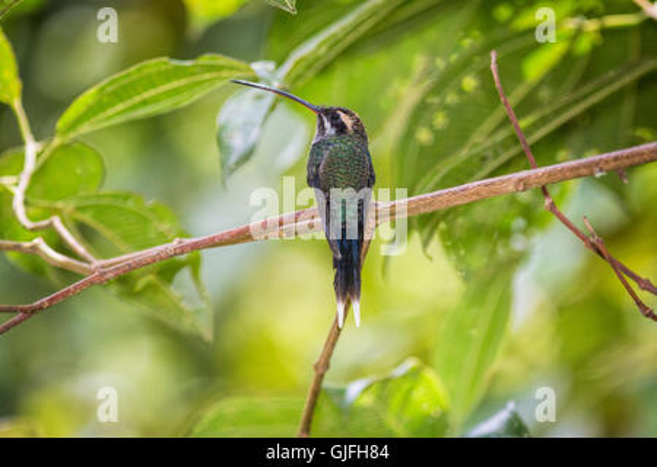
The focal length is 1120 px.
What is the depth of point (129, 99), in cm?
43.2
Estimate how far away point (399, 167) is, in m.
0.460
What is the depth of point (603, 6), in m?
0.474
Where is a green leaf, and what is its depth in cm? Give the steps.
Position in the image: (148, 91)
Endpoints: (57, 123), (244, 63)
Span in the image = sqrt((244 - 57)^2 + (123 - 63)^2) = 196 px
Actual span: about 7.5 cm
Distance = focal length * actual span / span in the image = 1120 * 7.5 / 196 = 42.9 cm
